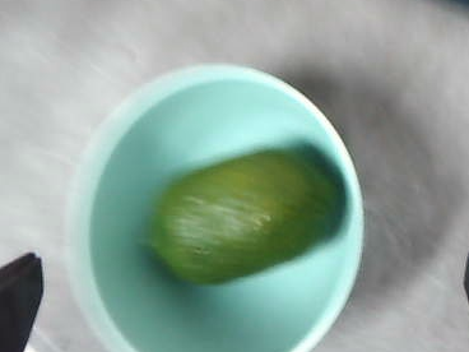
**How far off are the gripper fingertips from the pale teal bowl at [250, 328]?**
From the end effector fingertips to the pale teal bowl it is 12.7 centimeters.

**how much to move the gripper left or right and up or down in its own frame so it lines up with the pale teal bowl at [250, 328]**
To center the pale teal bowl at [250, 328] on the tool axis, the gripper moves 0.2 centimeters left and 9.0 centimeters down.

